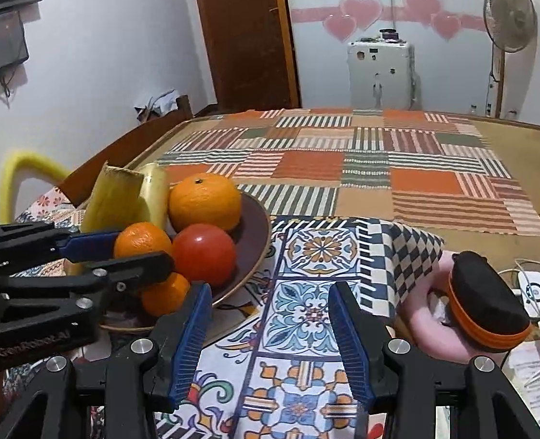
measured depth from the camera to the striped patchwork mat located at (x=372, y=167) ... 747 millimeters
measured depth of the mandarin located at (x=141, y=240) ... 167 millimeters
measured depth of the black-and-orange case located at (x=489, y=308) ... 243 millimeters
